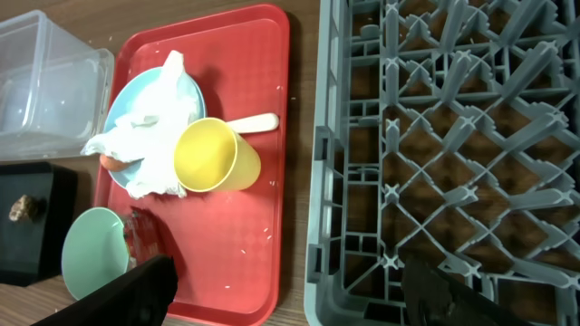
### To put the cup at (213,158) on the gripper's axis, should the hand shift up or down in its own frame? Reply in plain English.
To aim directly at the cup at (213,158), the end effector must shift, in its own frame, down.

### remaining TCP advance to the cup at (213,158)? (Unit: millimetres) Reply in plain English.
The cup at (213,158) lies ahead of the gripper tips, along the gripper axis, by 246mm.

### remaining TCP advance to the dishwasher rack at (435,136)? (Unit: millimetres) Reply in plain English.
The dishwasher rack at (435,136) lies ahead of the gripper tips, along the gripper axis, by 201mm.

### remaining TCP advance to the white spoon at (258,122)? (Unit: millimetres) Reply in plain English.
The white spoon at (258,122) lies ahead of the gripper tips, along the gripper axis, by 277mm.

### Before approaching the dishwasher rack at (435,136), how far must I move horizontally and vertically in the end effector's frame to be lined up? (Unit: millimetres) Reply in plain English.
To line the gripper up with the dishwasher rack at (435,136) in its own frame, it should move 144mm right and 25mm down.

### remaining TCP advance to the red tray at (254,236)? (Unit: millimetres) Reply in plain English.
The red tray at (254,236) lies ahead of the gripper tips, along the gripper axis, by 209mm.

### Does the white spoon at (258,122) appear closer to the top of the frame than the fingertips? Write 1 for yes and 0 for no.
1.

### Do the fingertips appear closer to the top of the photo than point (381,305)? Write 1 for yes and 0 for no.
1.

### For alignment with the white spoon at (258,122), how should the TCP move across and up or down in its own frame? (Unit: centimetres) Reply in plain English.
To line the gripper up with the white spoon at (258,122) in its own frame, it should move 3.7cm left and 3.5cm down.

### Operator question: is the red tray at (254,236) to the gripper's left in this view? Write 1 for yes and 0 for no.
1

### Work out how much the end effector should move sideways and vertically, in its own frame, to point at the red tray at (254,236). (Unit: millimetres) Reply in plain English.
To line the gripper up with the red tray at (254,236) in its own frame, it should move 41mm left and 155mm down.

